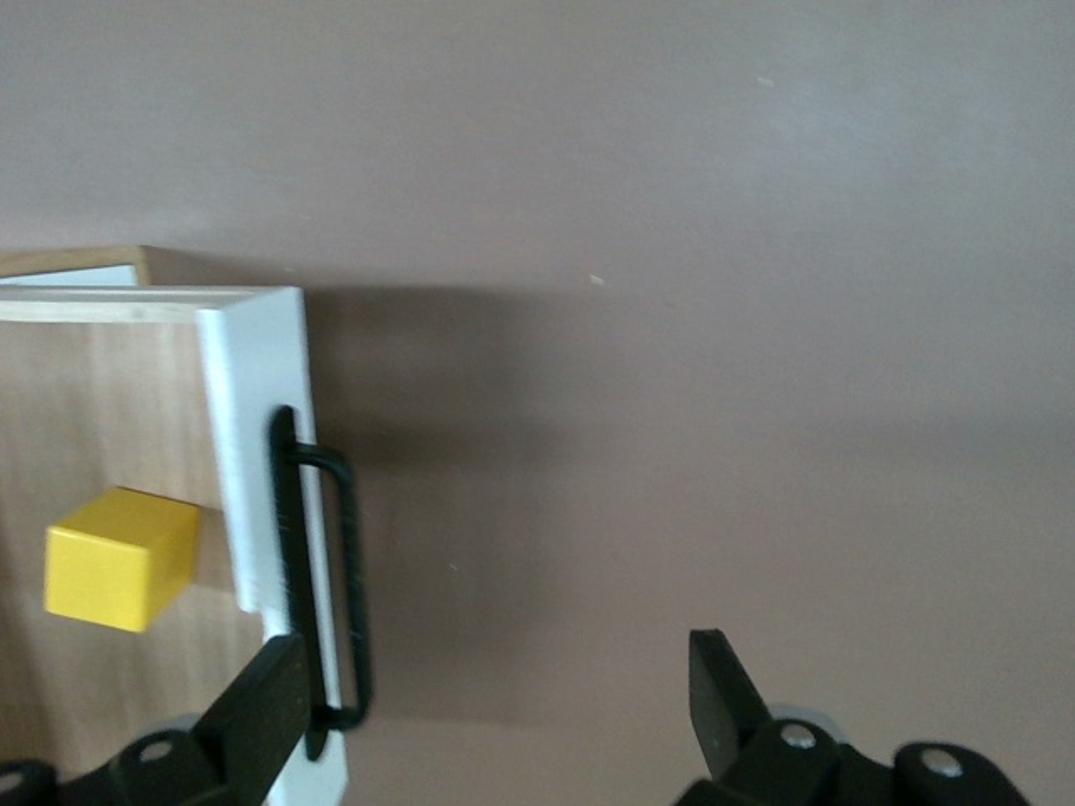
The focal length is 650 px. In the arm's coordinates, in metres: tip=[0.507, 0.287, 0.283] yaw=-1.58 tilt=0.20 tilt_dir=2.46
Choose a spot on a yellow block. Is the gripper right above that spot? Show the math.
Yellow block: pixel (121, 553)
Spot straight below the gripper: (574, 378)
Gap right in the image ≈ -0.214 m
Gap up in the image ≈ -0.052 m
Image right, in the arm's axes = (cos(yaw), sin(yaw)) = (cos(-1.58), sin(-1.58)) = (-0.009, -1.000)
Image up, in the arm's axes = (-sin(yaw), cos(yaw)) = (1.000, -0.009)
Move = gap right · image right + gap up · image up = -0.214 · (-0.009, -1.000) + (-0.052) · (1.000, -0.009) = (-0.050, 0.214) m
Goal = tip + move = (0.507, 0.287) + (-0.050, 0.214) = (0.457, 0.501) m
Length of the move = √((-0.050)² + 0.214²) = 0.220 m
Lined up (within 0.02 m)? 0.220 ≥ 0.02, so no
